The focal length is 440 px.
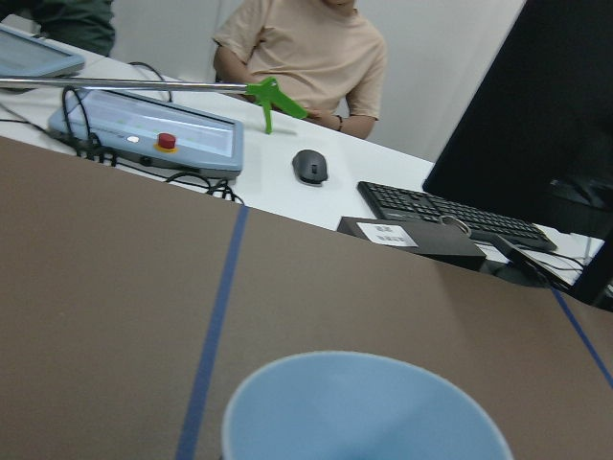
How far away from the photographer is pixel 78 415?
0.821 feet

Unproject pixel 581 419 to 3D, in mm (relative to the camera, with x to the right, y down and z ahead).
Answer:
(249, 173, 398)

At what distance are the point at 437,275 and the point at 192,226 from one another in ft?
0.916

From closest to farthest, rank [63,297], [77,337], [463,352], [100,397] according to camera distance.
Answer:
1. [100,397]
2. [77,337]
3. [63,297]
4. [463,352]

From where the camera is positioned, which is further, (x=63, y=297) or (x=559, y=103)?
(x=559, y=103)

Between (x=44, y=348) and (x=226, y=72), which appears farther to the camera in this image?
(x=226, y=72)

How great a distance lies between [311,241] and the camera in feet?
1.554

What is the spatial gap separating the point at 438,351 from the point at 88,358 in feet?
0.947

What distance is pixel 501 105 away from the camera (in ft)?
1.691

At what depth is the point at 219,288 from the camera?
1.214ft

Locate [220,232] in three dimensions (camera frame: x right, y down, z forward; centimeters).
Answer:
(-8.4, 0.4, 43.3)

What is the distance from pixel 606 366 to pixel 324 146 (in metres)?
0.642

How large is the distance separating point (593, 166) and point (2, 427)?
632 mm

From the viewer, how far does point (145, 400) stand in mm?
271

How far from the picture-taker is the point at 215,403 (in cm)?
28.5

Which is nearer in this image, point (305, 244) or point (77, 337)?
point (77, 337)

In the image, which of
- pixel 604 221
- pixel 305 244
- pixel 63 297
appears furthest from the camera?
pixel 604 221

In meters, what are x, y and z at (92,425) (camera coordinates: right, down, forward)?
(-0.121, 0.112, 0.249)

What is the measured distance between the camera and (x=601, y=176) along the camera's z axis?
1.822 ft

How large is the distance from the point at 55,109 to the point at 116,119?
9.8 centimetres

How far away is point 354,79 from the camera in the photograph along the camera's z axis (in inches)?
49.36

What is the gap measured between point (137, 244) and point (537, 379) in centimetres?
39.1

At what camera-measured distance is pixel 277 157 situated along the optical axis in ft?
2.693
